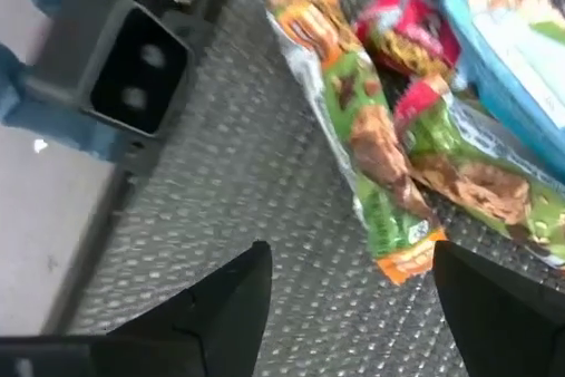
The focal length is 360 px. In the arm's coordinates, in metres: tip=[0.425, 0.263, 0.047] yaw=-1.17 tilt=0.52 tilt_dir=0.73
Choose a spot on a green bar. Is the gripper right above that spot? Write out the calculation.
Green bar: pixel (409, 259)
Going straight down, the gripper lands at: (366, 257)
Offset right in the image ≈ 0.014 m
Offset up in the image ≈ 0.000 m
Image right, in the arm's axes = (cos(yaw), sin(yaw)) = (cos(-1.17), sin(-1.17)) = (0.390, -0.921)
Image up, in the arm's axes = (-sin(yaw), cos(yaw)) = (0.921, 0.390)
Move = offset right * image right + offset up * image up = 0.014 * (0.390, -0.921) + 0.000 * (0.921, 0.390) = (0.005, -0.013) m
New position = tip + move = (0.425, 0.263) + (0.005, -0.013) = (0.430, 0.250) m
Distance to move = sqrt(0.005^2 + (-0.013)^2) = 0.014 m
Lined up (within 0.02 m)? 0.014 < 0.02, so yes
